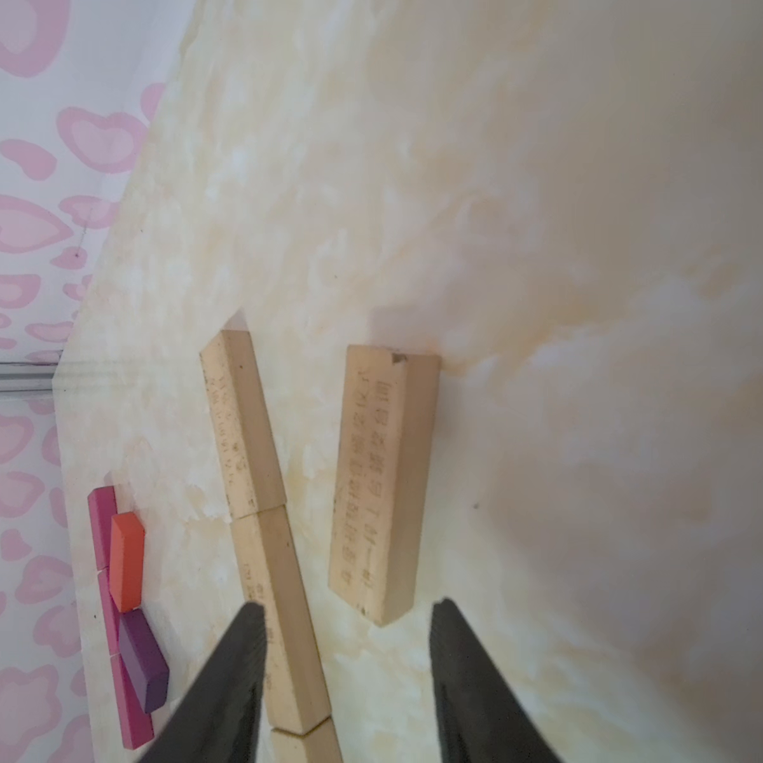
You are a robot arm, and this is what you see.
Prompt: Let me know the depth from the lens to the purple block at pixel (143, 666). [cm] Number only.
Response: 28.5

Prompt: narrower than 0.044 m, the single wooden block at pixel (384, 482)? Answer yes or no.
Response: Yes.

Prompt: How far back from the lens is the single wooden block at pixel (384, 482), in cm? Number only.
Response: 12.1

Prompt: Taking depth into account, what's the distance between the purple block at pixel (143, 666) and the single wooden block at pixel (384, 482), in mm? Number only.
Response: 265

